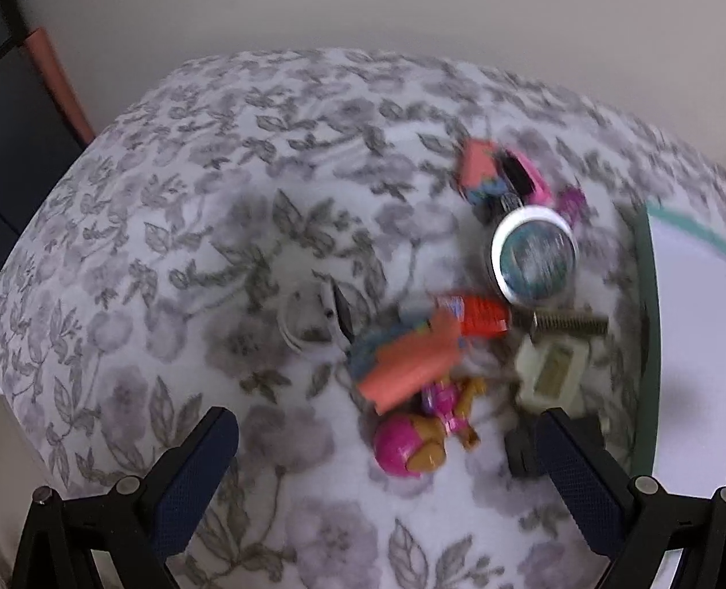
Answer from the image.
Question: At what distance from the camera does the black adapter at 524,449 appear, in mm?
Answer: 171

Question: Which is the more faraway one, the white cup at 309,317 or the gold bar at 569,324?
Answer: white cup

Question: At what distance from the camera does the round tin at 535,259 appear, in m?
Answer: 0.216

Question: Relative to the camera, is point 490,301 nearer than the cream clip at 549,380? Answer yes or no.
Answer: No.

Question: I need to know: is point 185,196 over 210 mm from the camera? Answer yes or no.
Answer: Yes.

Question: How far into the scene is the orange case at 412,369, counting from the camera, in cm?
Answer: 18.9

